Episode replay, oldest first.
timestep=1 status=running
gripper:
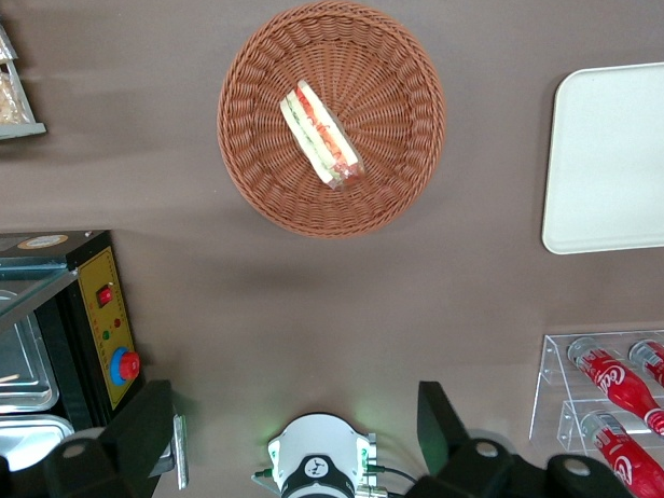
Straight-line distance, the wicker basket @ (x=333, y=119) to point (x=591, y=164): 39 centimetres.
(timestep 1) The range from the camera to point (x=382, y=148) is 59 centimetres.
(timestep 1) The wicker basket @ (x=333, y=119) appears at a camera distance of 51 centimetres.
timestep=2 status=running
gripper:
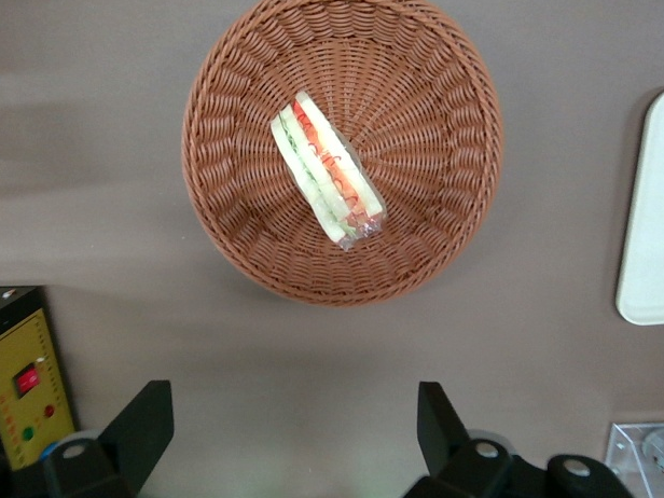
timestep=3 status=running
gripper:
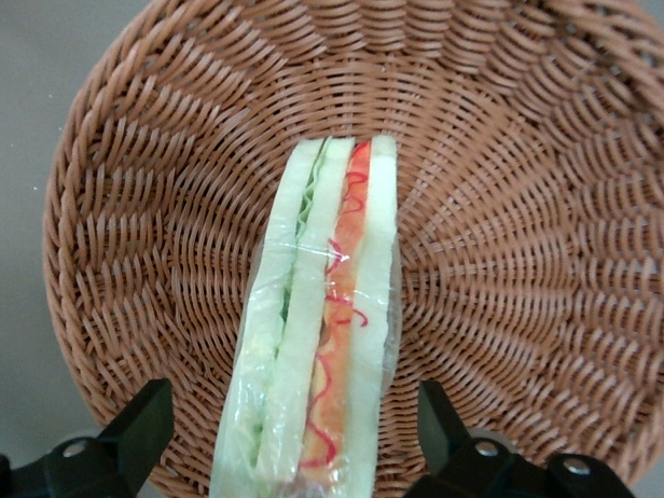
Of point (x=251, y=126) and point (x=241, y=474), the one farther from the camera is point (x=251, y=126).
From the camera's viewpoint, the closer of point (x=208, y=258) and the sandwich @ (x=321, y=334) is the sandwich @ (x=321, y=334).
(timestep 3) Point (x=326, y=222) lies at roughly 16 centimetres from the camera.
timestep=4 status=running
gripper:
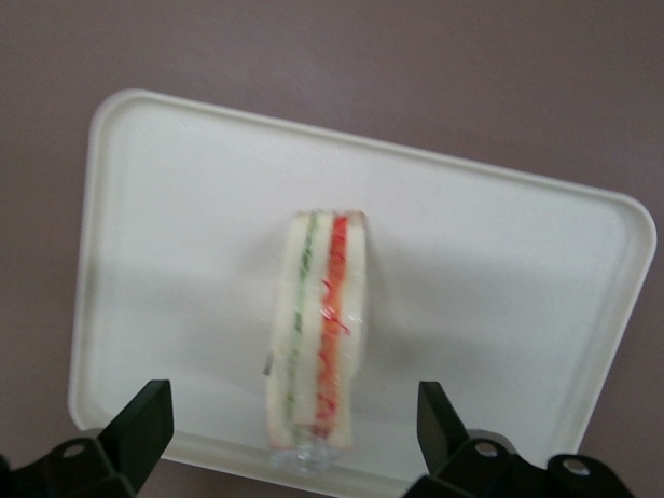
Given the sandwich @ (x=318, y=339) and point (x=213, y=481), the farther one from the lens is point (x=213, y=481).
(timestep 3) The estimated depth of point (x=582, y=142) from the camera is 19 centimetres.
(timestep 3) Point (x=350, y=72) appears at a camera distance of 20 centimetres.
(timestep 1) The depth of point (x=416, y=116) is 57 centimetres.
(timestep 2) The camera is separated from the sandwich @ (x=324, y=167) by 35 centimetres.
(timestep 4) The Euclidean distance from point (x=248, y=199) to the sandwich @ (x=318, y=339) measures 11 centimetres.
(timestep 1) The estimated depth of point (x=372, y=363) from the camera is 73 centimetres.
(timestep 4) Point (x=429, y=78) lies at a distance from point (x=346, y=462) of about 29 centimetres.
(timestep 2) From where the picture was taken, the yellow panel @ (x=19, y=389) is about 43 centimetres away.
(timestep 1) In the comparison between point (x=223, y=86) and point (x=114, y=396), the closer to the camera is point (x=223, y=86).
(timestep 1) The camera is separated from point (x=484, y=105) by 58 centimetres.
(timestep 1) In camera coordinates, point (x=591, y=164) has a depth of 61 centimetres.
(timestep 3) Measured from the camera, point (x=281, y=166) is 21 centimetres away.
